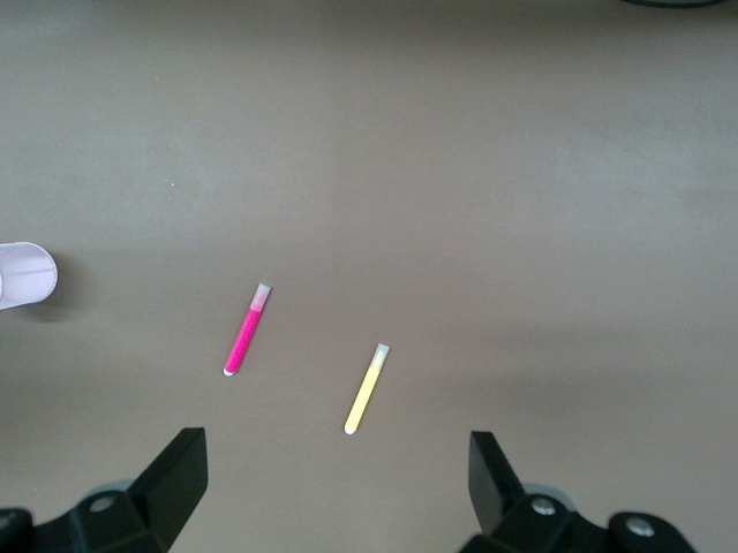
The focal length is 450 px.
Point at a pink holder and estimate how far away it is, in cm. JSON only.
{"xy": [25, 277], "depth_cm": 53.4}
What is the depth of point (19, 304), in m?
0.54
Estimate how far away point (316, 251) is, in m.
0.59
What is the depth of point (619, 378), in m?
0.62
